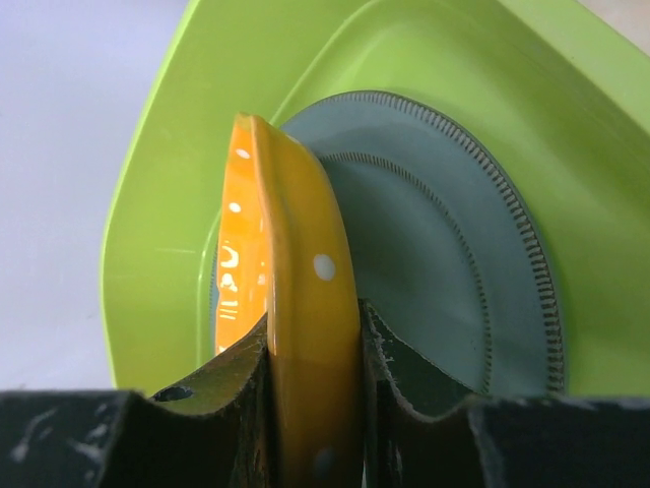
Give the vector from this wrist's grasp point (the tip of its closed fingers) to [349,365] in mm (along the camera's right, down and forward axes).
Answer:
(6, 9, -39)

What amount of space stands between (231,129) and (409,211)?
0.401 feet

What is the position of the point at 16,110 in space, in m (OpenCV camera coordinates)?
(-0.207, -0.090, 0.299)

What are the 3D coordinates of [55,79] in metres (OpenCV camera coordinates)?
(-0.186, -0.113, 0.307)

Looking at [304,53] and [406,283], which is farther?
[304,53]

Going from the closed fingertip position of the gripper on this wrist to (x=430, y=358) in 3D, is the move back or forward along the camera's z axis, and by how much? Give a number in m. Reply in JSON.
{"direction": "forward", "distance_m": 0.032}

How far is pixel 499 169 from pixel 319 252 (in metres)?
0.076

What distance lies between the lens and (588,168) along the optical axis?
0.449ft

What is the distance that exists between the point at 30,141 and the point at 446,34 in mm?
287

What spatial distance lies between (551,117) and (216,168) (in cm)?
19.1

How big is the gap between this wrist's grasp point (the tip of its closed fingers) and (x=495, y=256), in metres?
0.064

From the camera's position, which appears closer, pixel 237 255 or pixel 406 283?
pixel 406 283

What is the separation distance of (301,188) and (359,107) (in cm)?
9.0

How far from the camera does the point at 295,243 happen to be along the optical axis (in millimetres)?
118

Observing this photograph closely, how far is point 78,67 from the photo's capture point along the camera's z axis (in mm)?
314

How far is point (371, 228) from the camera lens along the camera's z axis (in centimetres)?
20.5

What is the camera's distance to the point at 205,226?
0.298 metres

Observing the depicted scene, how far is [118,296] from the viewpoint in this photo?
28.4cm

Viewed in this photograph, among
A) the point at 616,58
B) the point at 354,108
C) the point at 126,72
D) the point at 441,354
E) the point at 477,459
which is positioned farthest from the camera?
the point at 126,72

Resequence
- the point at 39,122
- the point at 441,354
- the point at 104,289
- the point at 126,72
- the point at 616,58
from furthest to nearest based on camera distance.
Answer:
1. the point at 126,72
2. the point at 39,122
3. the point at 104,289
4. the point at 441,354
5. the point at 616,58

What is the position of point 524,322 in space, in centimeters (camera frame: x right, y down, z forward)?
(6.9, 2.7, 14.8)

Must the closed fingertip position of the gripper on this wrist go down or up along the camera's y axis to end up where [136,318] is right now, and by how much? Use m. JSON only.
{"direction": "down", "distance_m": 0.027}

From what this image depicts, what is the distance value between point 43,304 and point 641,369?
38.2 cm

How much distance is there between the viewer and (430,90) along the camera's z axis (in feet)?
0.618

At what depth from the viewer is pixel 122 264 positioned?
28.6 cm

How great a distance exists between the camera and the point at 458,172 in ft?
0.543

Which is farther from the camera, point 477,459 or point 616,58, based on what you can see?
point 616,58
